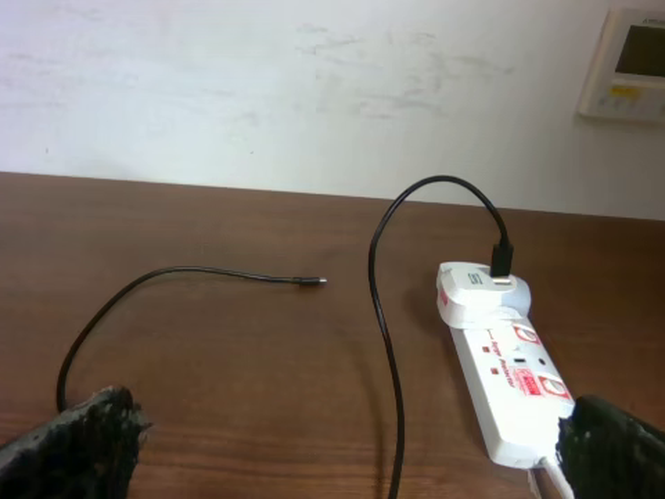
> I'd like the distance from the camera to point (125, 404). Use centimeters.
From the viewpoint of this photo, point (125, 404) is 9.2cm away.
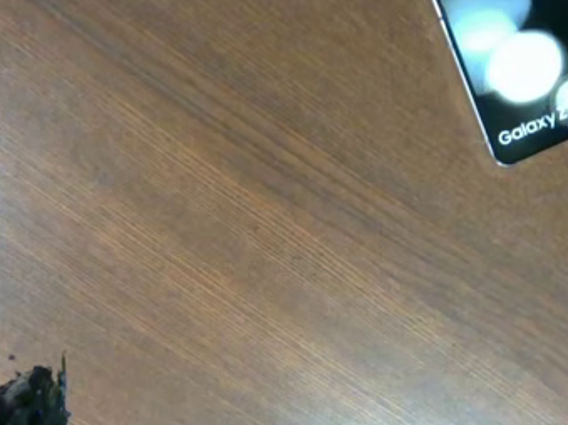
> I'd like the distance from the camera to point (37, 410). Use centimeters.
From the viewpoint of this photo, point (37, 410) is 8.9cm away.
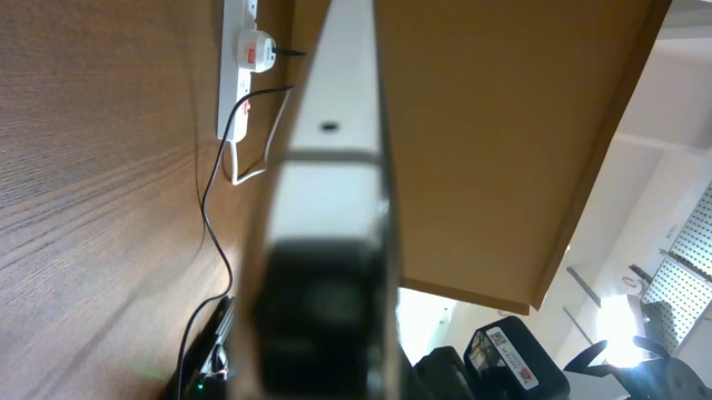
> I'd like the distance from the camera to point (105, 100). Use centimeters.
From the viewpoint of this photo, point (105, 100) is 27.0cm away.
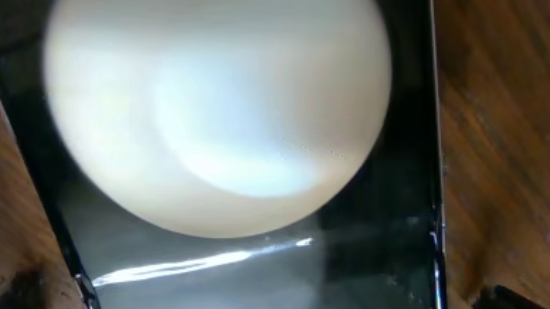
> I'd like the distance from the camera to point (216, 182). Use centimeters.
From the viewpoint of this photo, point (216, 182) is 7.9cm away.
